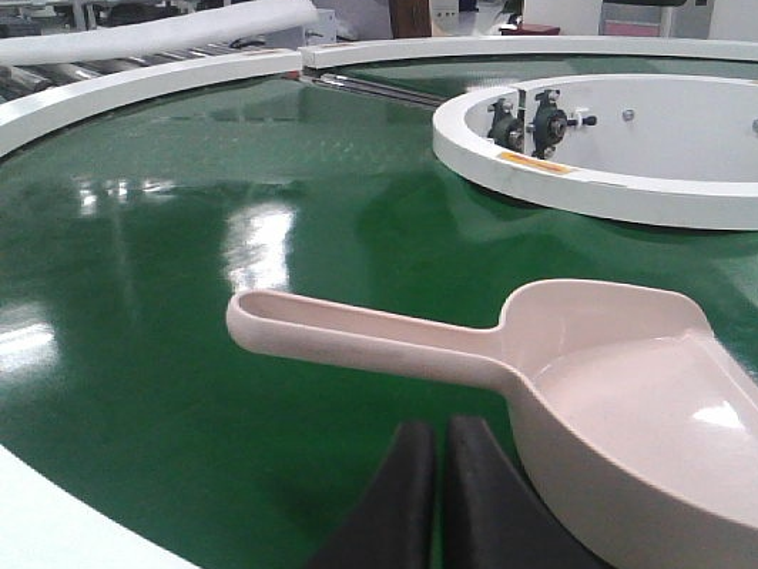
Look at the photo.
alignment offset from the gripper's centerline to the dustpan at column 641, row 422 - Right by 11 centimetres, down by 13 centimetres.
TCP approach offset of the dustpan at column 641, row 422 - 22 centimetres.
